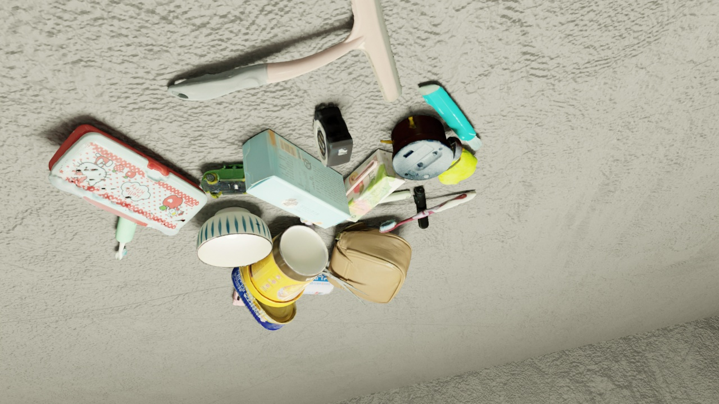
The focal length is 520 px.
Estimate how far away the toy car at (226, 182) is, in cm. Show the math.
Opposite edges: (200, 181), (245, 181)
Physical size across the view ≈ 6.1 cm
Size in pixels = 245 − 200 = 45 px
Distance = focal length × physical size ÷ size in pixels = 520 × 6.1 ÷ 45 = 70.5 cm
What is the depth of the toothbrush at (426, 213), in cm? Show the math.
Opposite edges: (379, 229), (476, 192)
Physical size across the view ≈ 17.9 cm
Size in pixels = √((476 − 379)² + (229 − 192)²) = 104 px
Distance = focal length × physical size ÷ size in pixels = 520 × 17.9 ÷ 104 = 89.5 cm
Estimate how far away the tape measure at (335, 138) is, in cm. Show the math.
Opposite edges: (325, 103), (339, 165)
Physical size across the view ≈ 8.0 cm
Size in pixels = √((339 − 325)² + (165 − 103)²) = 64 px
Distance = focal length × physical size ÷ size in pixels = 520 × 8.0 ÷ 64 = 65.0 cm
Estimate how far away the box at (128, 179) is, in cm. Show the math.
Opposite edges: (59, 148), (194, 216)
Physical size across the view ≈ 19.1 cm
Size in pixels = √((194 − 59)² + (216 − 148)²) = 151 px
Distance = focal length × physical size ÷ size in pixels = 520 × 19.1 ÷ 151 = 65.8 cm
